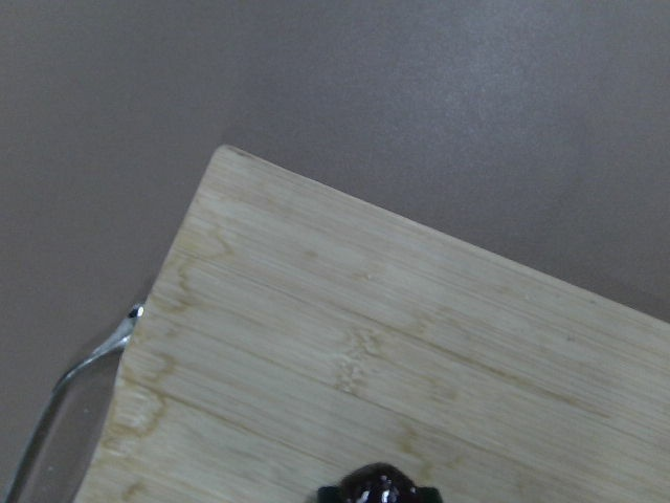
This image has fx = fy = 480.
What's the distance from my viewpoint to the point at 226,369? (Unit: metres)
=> 0.162 m
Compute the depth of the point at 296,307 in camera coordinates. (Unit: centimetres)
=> 16.6 cm
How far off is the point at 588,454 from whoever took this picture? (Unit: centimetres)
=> 16.5 cm
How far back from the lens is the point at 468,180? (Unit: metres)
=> 0.192 m
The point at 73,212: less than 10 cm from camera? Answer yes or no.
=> no
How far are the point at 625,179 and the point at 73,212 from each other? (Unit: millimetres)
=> 217 mm
